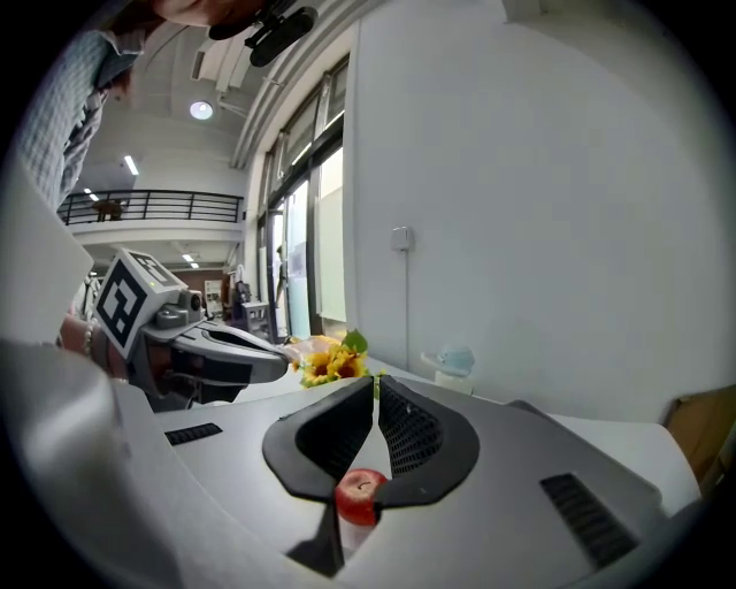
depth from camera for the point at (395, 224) 2.3 feet.
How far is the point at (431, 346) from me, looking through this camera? 2.0 feet.
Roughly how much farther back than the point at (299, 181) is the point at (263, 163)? 3.9 feet.
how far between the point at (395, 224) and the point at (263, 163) 15.6 feet.
